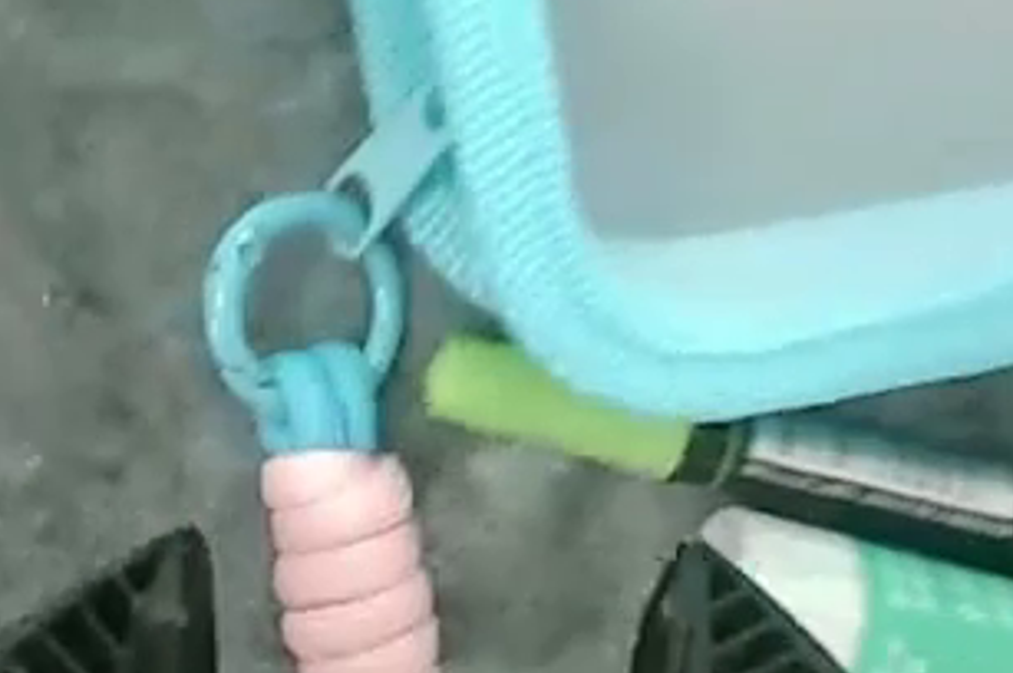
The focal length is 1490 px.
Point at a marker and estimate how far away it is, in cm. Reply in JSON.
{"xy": [971, 512], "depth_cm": 15.9}
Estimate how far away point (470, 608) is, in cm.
16.7
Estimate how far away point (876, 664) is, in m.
0.153
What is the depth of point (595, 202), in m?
0.163
